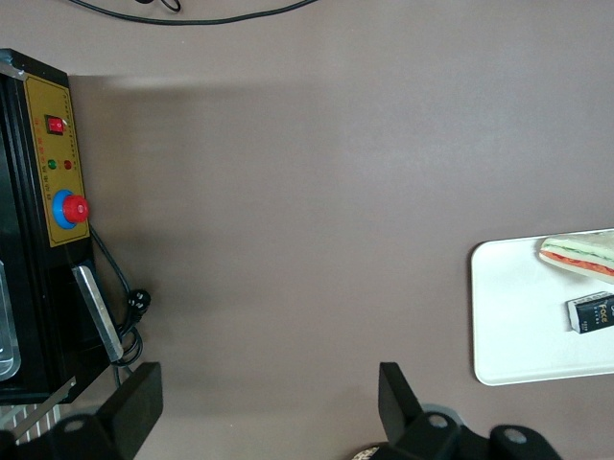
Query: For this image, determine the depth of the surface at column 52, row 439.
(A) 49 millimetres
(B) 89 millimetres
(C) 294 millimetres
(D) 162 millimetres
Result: B
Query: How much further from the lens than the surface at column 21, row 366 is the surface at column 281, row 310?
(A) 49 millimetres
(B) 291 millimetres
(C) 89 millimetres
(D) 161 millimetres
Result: D
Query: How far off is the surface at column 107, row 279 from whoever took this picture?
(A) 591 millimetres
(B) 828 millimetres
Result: A
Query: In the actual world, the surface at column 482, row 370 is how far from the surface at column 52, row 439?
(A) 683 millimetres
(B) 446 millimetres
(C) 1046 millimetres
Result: A
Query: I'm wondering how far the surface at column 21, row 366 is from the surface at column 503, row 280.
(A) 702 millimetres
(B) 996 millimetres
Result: A
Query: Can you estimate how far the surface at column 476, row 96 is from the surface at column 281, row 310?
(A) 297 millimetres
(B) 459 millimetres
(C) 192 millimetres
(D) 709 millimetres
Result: B
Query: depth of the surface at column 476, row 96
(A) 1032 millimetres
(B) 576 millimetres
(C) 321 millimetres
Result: B
